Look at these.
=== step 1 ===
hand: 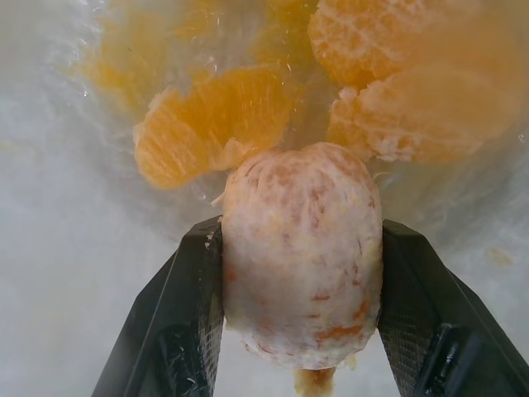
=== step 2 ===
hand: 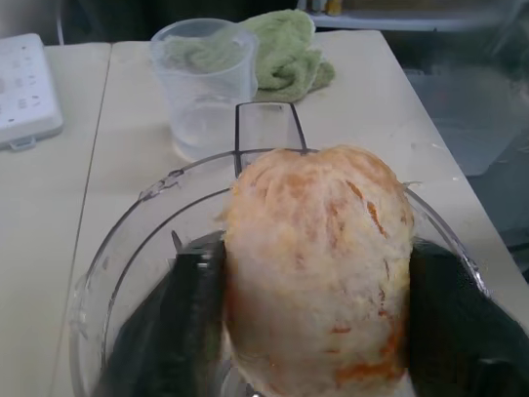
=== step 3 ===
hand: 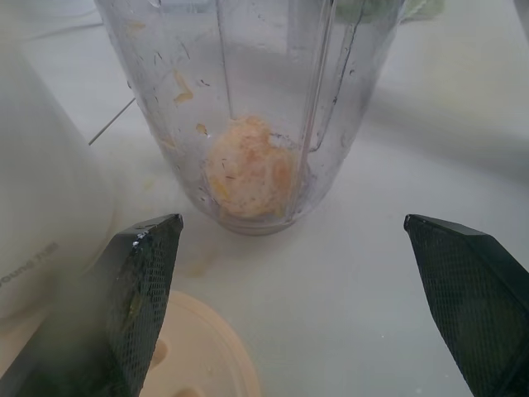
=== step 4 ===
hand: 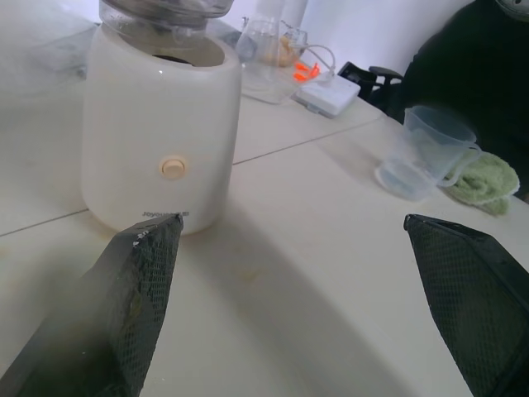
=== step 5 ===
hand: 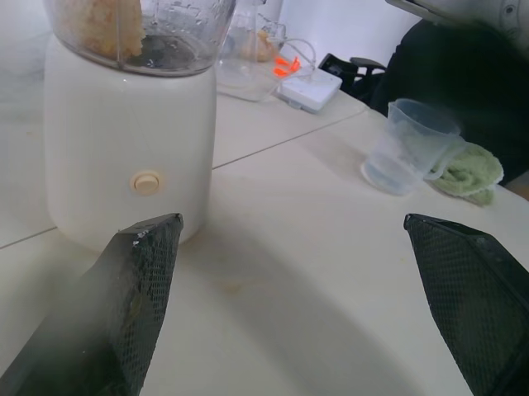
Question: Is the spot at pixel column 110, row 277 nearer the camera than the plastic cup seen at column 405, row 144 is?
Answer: Yes

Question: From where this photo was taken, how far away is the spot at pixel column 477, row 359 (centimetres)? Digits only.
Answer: 6.8

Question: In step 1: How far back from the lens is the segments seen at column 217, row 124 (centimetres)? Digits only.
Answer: 8.1

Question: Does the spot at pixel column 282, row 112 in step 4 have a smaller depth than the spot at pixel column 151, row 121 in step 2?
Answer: No

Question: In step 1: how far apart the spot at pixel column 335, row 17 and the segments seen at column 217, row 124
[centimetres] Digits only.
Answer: 3.6

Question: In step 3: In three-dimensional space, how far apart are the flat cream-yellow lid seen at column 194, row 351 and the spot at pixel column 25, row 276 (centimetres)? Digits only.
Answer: 9.4

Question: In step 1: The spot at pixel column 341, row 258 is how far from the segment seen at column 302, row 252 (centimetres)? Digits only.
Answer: 0.9

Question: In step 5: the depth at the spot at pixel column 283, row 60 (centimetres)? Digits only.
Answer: 70.6

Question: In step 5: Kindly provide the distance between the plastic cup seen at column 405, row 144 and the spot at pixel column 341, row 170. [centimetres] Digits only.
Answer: 9.1

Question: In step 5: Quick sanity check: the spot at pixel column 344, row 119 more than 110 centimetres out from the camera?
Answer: No

